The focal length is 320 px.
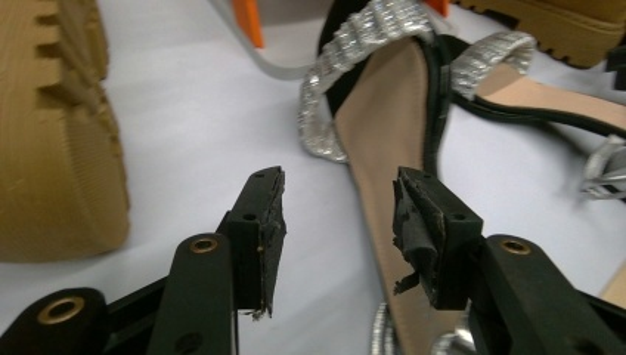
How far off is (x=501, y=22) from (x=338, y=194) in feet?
1.248

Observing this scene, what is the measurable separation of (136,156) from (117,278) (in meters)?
0.074

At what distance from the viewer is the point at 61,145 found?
9.7cm

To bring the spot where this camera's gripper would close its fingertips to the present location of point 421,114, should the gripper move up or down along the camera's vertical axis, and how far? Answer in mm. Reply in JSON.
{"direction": "up", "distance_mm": 39}

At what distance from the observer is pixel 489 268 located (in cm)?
6.8

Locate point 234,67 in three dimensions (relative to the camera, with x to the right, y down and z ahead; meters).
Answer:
(-0.063, -0.088, 0.256)

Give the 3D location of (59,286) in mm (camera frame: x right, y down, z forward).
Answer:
(-114, 49, 143)

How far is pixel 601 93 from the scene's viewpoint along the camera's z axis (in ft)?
1.178

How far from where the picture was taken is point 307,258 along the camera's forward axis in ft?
0.573

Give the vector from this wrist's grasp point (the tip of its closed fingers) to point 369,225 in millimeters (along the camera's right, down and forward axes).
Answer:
(22, 19, 65)

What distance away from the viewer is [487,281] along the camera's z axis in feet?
0.223

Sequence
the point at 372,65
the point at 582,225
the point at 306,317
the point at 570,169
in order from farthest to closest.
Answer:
the point at 570,169
the point at 582,225
the point at 372,65
the point at 306,317

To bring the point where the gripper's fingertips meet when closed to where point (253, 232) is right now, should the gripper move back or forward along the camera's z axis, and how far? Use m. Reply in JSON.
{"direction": "back", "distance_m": 0.040}

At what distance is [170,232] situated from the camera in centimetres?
16.7

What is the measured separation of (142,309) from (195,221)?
0.115 m

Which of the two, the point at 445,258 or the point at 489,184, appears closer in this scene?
the point at 445,258

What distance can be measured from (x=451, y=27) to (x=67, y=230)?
0.391 meters

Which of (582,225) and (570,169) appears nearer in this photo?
(582,225)

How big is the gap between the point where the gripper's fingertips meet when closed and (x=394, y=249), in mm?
72

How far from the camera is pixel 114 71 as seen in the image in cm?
22.7

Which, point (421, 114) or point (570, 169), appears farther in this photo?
point (570, 169)

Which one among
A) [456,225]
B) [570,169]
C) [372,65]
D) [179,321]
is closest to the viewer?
[179,321]

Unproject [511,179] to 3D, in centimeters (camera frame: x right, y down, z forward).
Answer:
(15.3, 0.2, 24.6)

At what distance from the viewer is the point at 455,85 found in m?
0.277

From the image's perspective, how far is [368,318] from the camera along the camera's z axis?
0.533ft

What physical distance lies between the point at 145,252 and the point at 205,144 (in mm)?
76

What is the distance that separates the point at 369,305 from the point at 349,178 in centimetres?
8.1
